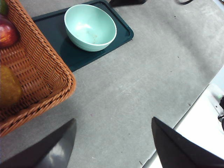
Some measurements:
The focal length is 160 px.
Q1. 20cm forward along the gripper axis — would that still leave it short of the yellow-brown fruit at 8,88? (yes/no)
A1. no

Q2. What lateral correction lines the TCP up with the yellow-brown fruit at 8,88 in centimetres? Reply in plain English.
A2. Something like 16.7cm to the left.

